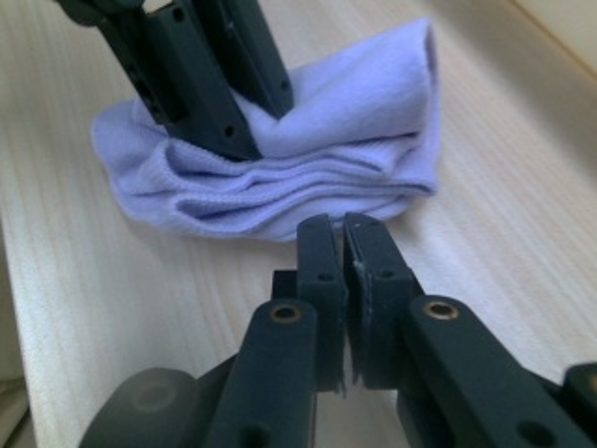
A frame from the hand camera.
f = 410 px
**At what distance from the camera does point [400, 224] appear?
a) 0.05 meters
b) 0.08 meters
c) 0.12 meters
d) 0.04 meters**
c)

**Is the sock at [364, 112] nearer than 0.2 meters to the camera or not?
a) No
b) Yes**
b)

**How far away does point [418, 70] sit from the point where this was shot?
a) 0.09 meters
b) 0.37 meters
c) 0.18 meters**
a)

**What's the camera's distance to point [10, 101]?
a) 0.25 meters
b) 0.16 meters**
b)

**is point [28, 36] behind point [166, 282] depth-wise
a) No
b) Yes**
b)

**I need the actual distance from point [10, 101] to the sock at [364, 112], not the on-screen one.
a) 0.15 meters
b) 0.10 meters**
a)

**Tell me how far into the scene point [96, 180] sits, measured from the camera.
a) 0.14 meters
b) 0.09 meters
c) 0.06 meters**
a)

